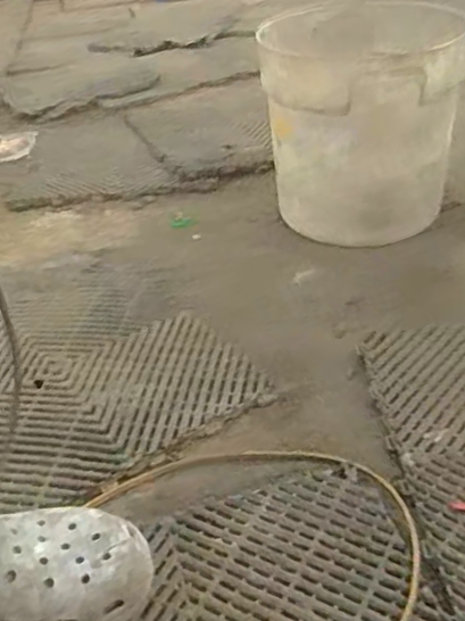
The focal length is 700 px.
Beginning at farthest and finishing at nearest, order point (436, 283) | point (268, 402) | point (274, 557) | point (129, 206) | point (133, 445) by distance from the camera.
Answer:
point (129, 206) > point (436, 283) > point (268, 402) > point (133, 445) > point (274, 557)

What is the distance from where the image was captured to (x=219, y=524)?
0.679m

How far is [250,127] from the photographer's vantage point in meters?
1.687

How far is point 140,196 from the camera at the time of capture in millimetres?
1344

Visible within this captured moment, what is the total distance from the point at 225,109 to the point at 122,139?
30.4 cm

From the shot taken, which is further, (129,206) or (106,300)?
(129,206)

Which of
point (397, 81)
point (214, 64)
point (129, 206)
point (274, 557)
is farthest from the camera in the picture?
point (214, 64)

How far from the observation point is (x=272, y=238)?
1.212m

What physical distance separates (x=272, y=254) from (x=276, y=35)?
1.126 feet

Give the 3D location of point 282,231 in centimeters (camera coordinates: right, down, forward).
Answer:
(8.5, -13.6, 120.8)

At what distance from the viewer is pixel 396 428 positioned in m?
0.772

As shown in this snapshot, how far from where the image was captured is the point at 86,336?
94.5 cm

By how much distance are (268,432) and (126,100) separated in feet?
4.111

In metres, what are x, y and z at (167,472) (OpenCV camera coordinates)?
(-0.069, 0.171, 0.744)

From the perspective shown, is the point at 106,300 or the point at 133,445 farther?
the point at 106,300

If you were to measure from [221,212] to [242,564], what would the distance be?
787 millimetres

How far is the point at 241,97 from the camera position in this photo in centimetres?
177.1

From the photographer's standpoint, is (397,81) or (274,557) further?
(397,81)

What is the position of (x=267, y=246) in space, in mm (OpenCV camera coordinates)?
(60, -110, 1204)

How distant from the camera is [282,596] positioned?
2.004 ft

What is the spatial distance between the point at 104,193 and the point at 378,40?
1.862 feet

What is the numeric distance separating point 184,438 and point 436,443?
266 millimetres

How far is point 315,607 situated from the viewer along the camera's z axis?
59.8cm
